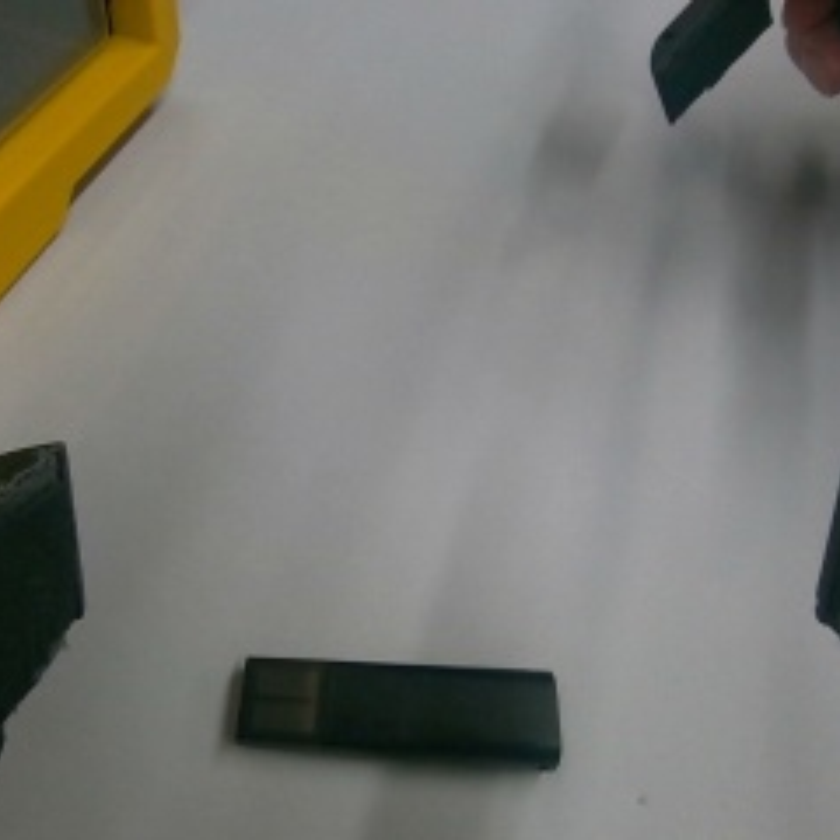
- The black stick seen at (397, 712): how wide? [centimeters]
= 1.6
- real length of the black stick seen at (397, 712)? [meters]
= 0.060
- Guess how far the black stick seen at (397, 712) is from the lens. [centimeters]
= 14.3
